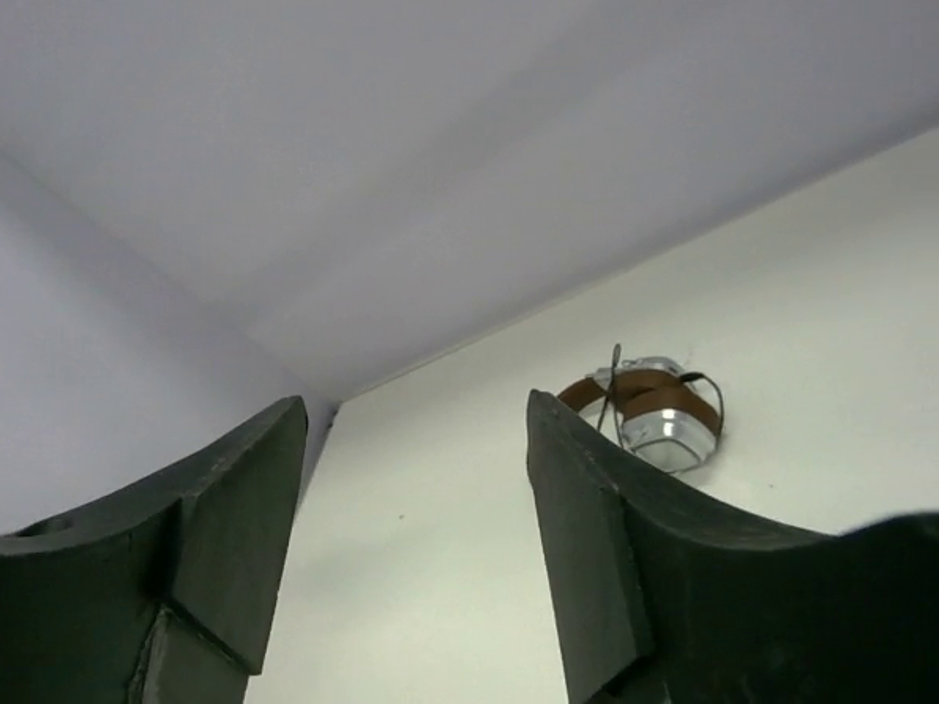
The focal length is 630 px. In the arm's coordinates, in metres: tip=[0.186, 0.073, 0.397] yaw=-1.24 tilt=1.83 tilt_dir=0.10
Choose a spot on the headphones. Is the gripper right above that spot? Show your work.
Headphones: at (666, 426)
Where the gripper would land: below the picture
Gap right in the picture ≈ -0.011 m
Gap up in the picture ≈ 0.281 m
Picture right, in the arm's axes = (cos(yaw), sin(yaw)) = (cos(-1.24), sin(-1.24)) = (0.325, -0.946)
Picture up, in the arm's axes = (-sin(yaw), cos(yaw)) = (0.946, 0.325)
Move = gap right * picture right + gap up * picture up = -0.011 * (0.325, -0.946) + 0.281 * (0.946, 0.325) = (0.262, 0.102) m
Target = tip + move = (0.186, 0.073) + (0.262, 0.102) = (0.448, 0.175) m
Distance to move = sqrt(0.262^2 + 0.102^2) = 0.281 m
Lined up (within 0.02 m)? 0.281 >= 0.02, so no
